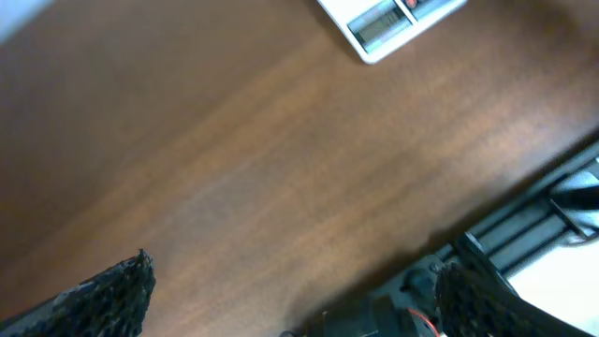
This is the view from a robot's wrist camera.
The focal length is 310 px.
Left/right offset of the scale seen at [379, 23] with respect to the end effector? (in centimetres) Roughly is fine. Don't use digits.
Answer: ten centimetres right
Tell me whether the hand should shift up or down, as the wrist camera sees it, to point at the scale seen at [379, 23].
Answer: up
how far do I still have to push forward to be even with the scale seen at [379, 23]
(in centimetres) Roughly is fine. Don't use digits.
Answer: thirty-six centimetres
